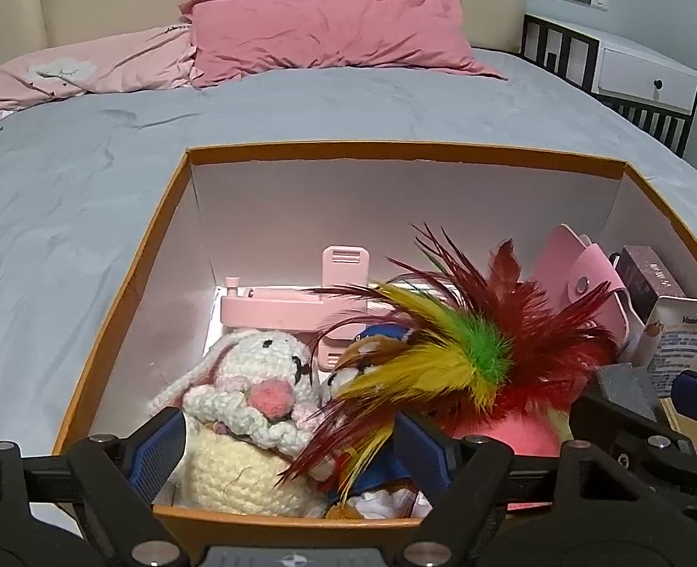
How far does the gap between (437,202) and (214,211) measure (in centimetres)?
14.2

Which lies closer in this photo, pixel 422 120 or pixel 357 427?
pixel 357 427

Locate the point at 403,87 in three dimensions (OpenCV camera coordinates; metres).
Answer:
(0.107, -0.360, 0.801)

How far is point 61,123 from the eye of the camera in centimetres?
70.2

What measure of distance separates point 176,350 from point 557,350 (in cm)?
19.1

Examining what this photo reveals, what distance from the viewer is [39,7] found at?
90.9cm

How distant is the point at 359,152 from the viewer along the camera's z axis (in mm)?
267

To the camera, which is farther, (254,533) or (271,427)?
(271,427)

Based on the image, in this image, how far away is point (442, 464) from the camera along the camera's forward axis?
0.326 ft

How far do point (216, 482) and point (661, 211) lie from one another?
28.5cm

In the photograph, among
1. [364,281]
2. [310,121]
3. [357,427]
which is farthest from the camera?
[310,121]

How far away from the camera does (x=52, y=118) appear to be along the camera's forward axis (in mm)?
735

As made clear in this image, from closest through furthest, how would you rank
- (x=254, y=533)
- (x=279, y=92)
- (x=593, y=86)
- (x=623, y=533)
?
(x=623, y=533) < (x=254, y=533) < (x=279, y=92) < (x=593, y=86)

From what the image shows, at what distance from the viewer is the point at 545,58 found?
1.179m

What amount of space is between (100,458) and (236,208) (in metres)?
0.220

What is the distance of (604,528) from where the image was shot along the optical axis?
5.9 centimetres

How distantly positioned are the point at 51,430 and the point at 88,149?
49.9 cm

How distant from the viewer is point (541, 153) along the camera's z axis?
27.1 centimetres

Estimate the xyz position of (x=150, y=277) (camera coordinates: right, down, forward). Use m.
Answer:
(-0.092, -0.003, 0.202)

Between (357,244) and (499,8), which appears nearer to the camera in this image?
(357,244)

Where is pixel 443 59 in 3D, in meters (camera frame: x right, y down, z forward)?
(0.219, -0.491, 0.926)

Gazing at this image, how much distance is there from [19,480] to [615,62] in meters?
1.336

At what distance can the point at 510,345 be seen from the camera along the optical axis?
19.7 cm
